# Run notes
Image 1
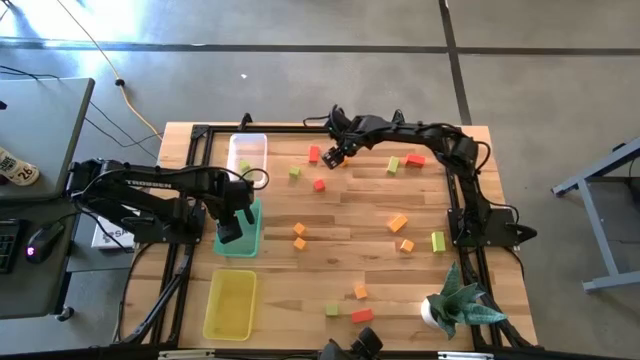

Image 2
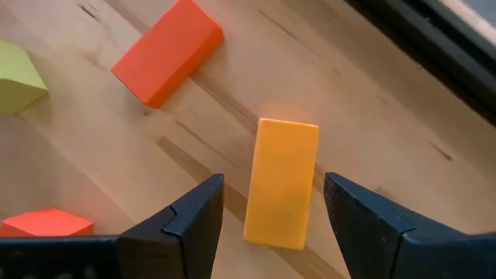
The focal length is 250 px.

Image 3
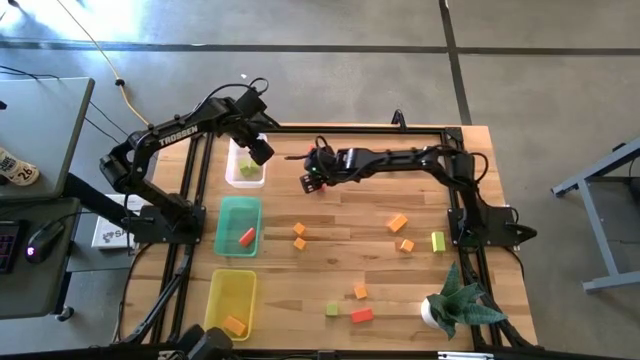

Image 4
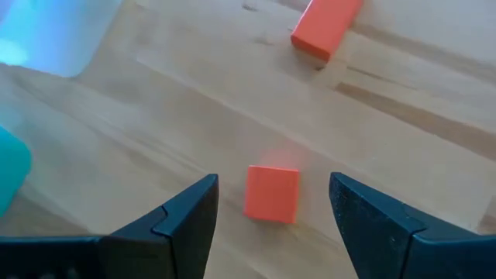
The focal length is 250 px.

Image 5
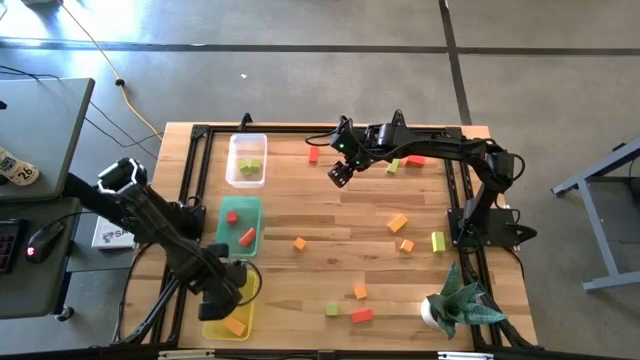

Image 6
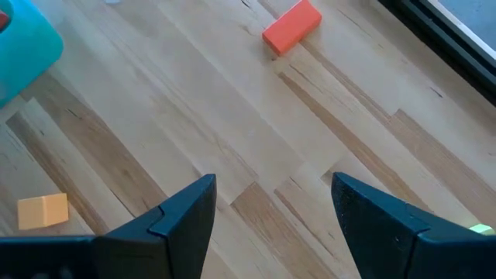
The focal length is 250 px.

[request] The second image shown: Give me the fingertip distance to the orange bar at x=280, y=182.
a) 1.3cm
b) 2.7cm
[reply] a)
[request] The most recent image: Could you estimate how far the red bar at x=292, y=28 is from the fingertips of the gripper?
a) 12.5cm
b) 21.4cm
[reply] b)
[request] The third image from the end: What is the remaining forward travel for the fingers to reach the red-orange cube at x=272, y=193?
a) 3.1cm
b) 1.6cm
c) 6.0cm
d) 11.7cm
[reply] a)
